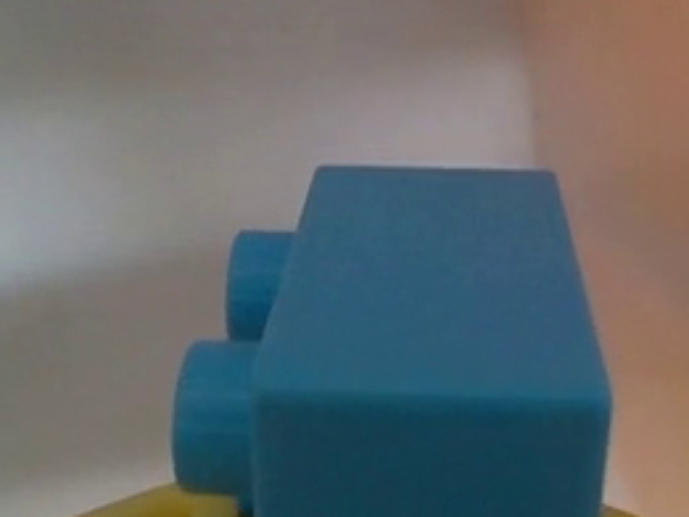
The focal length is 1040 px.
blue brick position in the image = (415, 418)
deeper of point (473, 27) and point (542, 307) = point (473, 27)
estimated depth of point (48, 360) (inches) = 6
